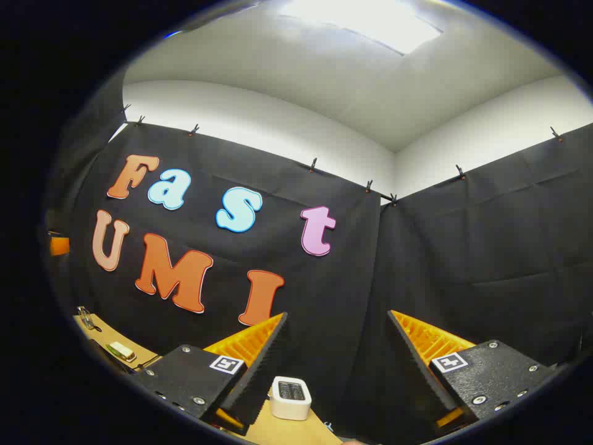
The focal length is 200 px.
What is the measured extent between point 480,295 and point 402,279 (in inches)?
15.05

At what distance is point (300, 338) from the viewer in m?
0.751

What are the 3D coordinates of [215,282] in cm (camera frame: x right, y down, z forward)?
(-33.5, 25.6, 73.8)

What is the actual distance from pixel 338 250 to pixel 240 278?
46.3 cm

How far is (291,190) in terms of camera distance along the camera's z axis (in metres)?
0.925

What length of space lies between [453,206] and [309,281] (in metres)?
0.775

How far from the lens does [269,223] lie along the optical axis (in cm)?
86.1

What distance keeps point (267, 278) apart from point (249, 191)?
418 mm

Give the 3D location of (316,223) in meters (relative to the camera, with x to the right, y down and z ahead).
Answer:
(0.091, 0.003, 0.921)

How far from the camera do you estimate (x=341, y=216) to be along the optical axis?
3.195 ft

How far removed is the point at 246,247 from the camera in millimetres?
809

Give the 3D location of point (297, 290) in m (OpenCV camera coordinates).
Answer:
(-0.002, 0.322, 0.822)

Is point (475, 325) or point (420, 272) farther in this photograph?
point (420, 272)

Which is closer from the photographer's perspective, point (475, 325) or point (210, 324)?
point (475, 325)

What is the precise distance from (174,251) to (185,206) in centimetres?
21.4

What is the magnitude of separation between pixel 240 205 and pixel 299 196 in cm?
27.2

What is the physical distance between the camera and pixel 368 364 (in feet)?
2.166

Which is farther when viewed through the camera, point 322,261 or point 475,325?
point 322,261

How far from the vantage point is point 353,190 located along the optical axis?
103.6 cm

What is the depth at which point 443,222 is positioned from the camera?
0.751 metres

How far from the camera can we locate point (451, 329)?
0.484 meters
